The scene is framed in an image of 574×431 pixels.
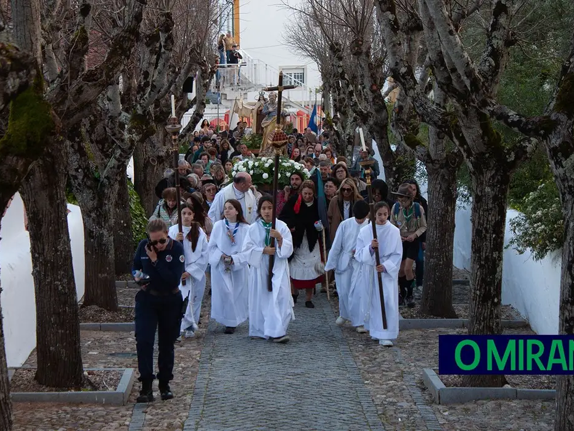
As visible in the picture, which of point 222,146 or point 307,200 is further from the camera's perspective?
point 222,146

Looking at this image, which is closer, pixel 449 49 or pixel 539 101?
pixel 449 49

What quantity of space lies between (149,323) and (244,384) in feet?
4.28

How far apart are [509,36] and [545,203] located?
131 inches

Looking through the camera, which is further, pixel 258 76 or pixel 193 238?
pixel 258 76

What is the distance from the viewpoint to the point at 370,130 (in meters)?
15.3

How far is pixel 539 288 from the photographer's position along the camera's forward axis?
12.1 metres

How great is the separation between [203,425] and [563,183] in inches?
146

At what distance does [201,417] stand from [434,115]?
368 cm

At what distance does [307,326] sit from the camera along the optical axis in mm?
12839

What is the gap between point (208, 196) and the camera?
16.2 meters

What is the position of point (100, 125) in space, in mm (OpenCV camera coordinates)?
(-2604, -1263, 13553)

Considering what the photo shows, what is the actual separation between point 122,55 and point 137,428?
409cm

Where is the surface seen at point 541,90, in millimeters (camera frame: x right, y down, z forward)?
(3763, -1850, 14421)

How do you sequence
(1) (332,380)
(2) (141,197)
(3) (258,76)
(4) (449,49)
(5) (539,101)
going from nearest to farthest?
(4) (449,49), (1) (332,380), (5) (539,101), (2) (141,197), (3) (258,76)

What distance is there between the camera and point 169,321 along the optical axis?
9076mm

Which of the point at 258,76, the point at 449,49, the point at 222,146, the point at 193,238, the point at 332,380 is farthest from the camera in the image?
the point at 258,76

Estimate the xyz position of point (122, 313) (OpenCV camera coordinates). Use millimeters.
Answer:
(-2230, 1324, 13127)

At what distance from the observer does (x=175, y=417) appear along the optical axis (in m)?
8.69

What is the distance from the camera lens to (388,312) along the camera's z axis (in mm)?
11778

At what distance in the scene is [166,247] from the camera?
8989 millimetres

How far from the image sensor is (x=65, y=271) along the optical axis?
30.5 feet

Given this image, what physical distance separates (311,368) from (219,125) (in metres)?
38.0
